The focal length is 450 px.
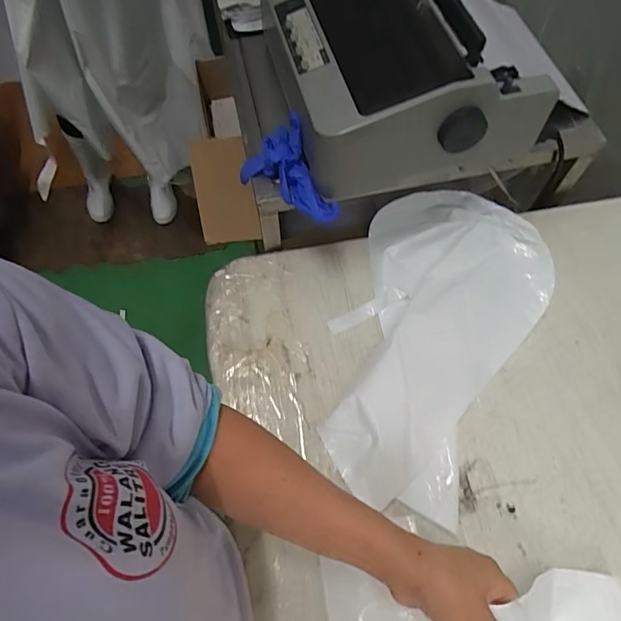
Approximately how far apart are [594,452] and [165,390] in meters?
0.50

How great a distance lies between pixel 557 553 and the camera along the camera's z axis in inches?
19.11

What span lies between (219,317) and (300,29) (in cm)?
35.2

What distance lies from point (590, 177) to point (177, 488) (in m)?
1.04

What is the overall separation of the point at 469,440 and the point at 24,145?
5.500 ft

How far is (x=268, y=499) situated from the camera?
329 millimetres

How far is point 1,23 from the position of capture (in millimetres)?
954

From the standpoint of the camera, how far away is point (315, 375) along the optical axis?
572 millimetres

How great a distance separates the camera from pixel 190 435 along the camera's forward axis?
0.979 feet

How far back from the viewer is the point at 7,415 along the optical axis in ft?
0.58

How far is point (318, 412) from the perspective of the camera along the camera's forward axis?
554 millimetres

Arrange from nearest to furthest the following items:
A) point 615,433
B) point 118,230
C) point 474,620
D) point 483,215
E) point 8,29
1. point 474,620
2. point 615,433
3. point 483,215
4. point 8,29
5. point 118,230

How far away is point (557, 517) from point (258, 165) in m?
0.54

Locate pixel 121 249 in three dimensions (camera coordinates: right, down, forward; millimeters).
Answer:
(-674, -217, 1613)

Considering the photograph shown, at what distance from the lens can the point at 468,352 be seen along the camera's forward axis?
0.57 m

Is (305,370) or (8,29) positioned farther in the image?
(8,29)

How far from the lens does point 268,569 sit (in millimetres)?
475

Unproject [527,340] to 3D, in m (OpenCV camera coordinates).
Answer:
(0.278, 0.038, 0.580)

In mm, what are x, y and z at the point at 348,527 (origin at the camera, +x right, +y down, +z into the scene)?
(27, 156, 324)

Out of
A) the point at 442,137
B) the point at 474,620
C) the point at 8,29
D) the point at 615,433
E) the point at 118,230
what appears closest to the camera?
the point at 474,620

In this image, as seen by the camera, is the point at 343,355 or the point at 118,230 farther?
the point at 118,230

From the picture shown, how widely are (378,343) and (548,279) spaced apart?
241 mm
